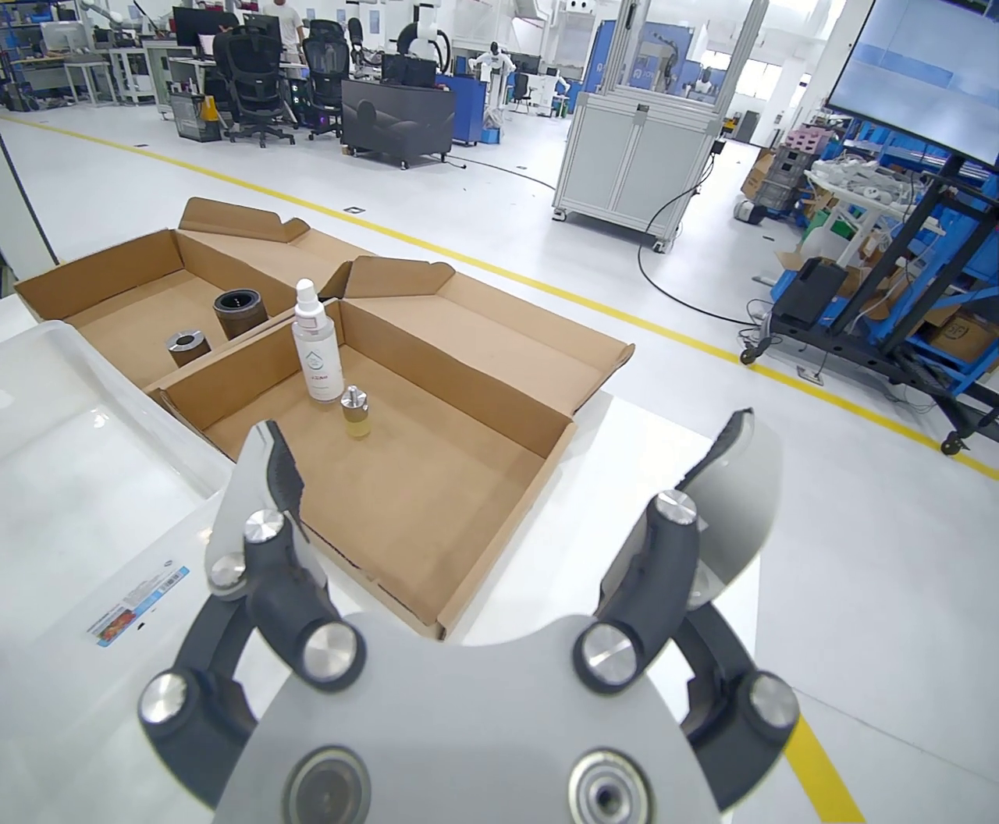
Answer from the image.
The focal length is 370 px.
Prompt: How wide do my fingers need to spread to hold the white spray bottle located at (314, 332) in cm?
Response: 3.8 centimeters

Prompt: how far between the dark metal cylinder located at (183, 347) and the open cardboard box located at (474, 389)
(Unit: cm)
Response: 31.8 centimeters

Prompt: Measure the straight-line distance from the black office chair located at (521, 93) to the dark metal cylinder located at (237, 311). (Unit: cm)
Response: 768.7 centimeters

